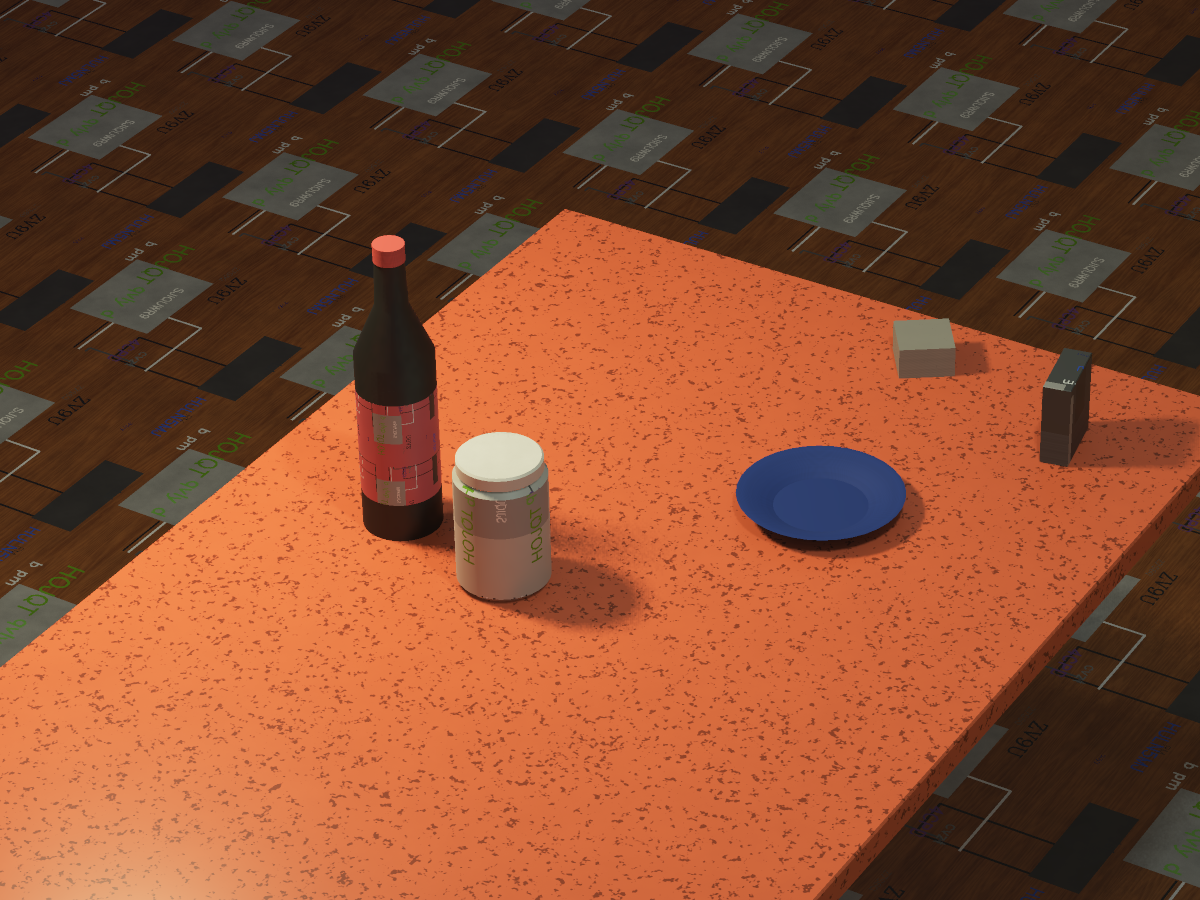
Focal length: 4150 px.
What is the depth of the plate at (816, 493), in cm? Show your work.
True size ≈ 15.9 cm
Endpoints: (736, 493), (905, 493)
Size in pixels = 905 − 736 = 169 px
Depth = focal length × true size / size in pixels = 4150 × 15.9 / 169 = 390.4 cm
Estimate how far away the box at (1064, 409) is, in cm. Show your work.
True size ≈ 11.1 cm
Endpoints: (1062, 465), (1068, 349)
Size in pixels = √((1068 − 1062)² + (465 − 349)²) = 116 px
Depth = focal length × true size / size in pixels = 4150 × 11.1 / 116 = 397.1 cm
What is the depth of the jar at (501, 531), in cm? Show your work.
True size ≈ 15.4 cm
Endpoints: (498, 432), (504, 600)
Size in pixels = √((504 − 498)² + (600 − 432)²) = 168 px
Depth = focal length × true size / size in pixels = 4150 × 15.4 / 168 = 380.4 cm
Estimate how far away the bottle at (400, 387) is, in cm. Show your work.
True size ≈ 7.4 cm
Endpoints: (355, 390), (436, 385)
Size in pixels = √((436 − 355)² + (390 − 385)²) = 81 px
Depth = focal length × true size / size in pixels = 4150 × 7.4 / 81 = 379.1 cm
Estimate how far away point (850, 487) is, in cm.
394.8
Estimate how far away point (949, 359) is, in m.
4.106
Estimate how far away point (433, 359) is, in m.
3.817
